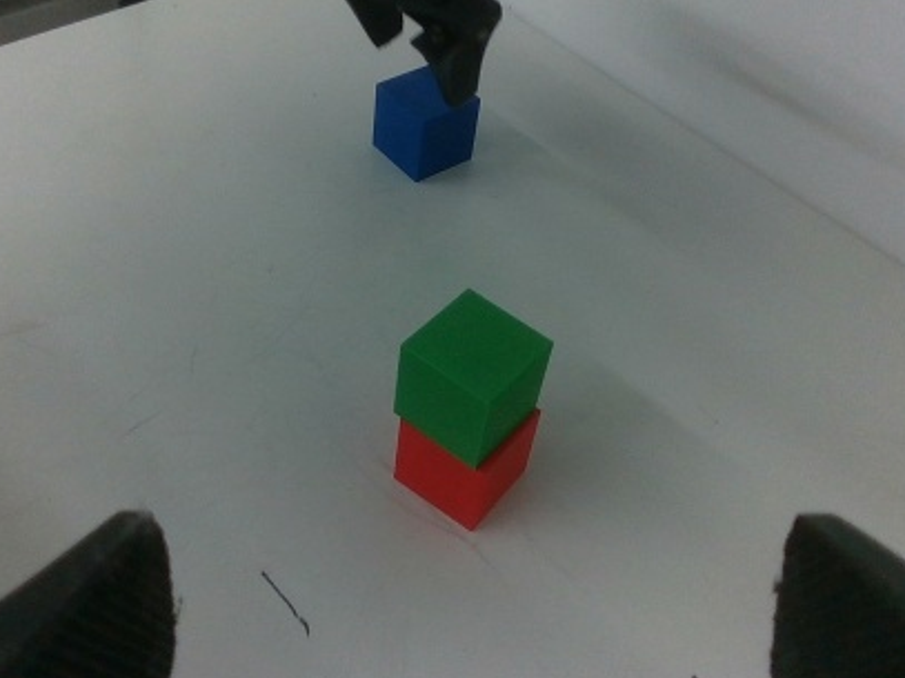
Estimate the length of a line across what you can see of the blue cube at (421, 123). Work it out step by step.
Real span ≈ 6.8 cm
Endpoints: (374, 120), (474, 127)
Apparent span = √((474 - 374)² + (127 - 120)²) = 100 px
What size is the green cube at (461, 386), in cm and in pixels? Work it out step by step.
Real span ≈ 6.6 cm
Endpoints: (429, 435), (508, 317)
Apparent span = √((508 - 429)² + (435 - 317)²) = 142 px
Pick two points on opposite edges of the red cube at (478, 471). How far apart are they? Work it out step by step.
Real span ≈ 6.4 cm
Endpoints: (397, 478), (523, 468)
Apparent span = √((523 - 397)² + (478 - 468)²) = 126 px
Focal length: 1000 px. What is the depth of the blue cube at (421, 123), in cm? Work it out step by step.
Depth = focal length × real span / apparent span = 1000 × 6.8 / 100 = 68.0 cm
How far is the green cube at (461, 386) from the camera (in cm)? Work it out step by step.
Depth = focal length × real span / apparent span = 1000 × 6.6 / 142 = 46.5 cm
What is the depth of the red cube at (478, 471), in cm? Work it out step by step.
Depth = focal length × real span / apparent span = 1000 × 6.4 / 126 = 50.8 cm
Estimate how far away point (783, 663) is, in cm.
11.7
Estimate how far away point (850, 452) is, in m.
0.558
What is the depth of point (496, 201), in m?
0.676
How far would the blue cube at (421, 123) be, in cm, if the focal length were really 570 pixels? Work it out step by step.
Depth = focal length × real span / apparent span = 570 × 6.8 / 100 = 38.8 cm
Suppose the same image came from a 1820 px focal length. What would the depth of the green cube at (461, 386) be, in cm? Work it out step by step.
Depth = focal length × real span / apparent span = 1820 × 6.6 / 142 = 84.6 cm
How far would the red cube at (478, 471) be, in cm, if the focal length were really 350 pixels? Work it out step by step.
Depth = focal length × real span / apparent span = 350 × 6.4 / 126 = 17.8 cm
